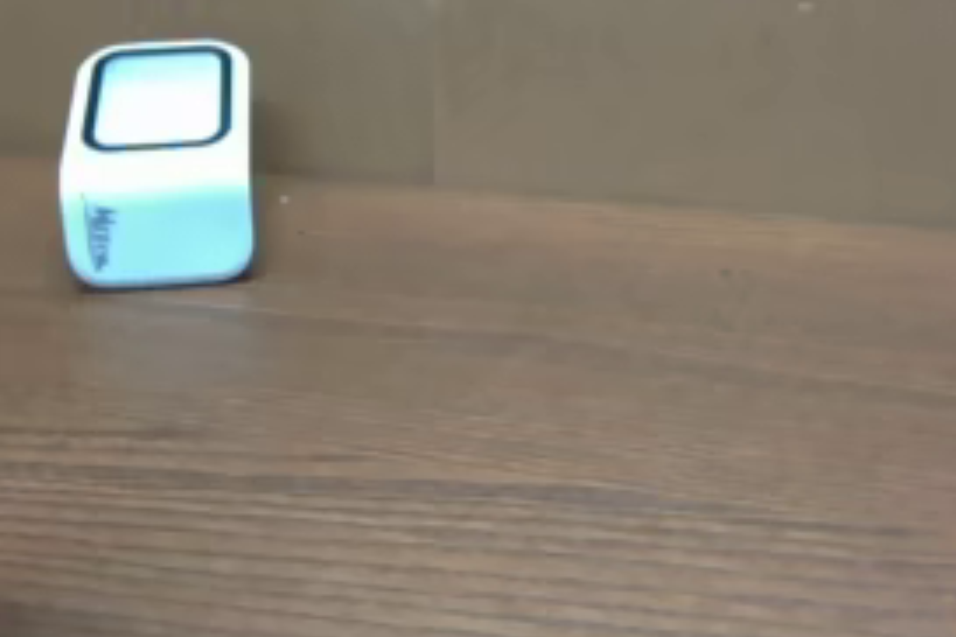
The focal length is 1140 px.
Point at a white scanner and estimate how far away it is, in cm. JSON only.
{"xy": [159, 197], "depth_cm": 53.0}
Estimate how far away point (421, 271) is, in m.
0.566
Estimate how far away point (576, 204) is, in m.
0.634
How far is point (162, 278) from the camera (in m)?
0.547
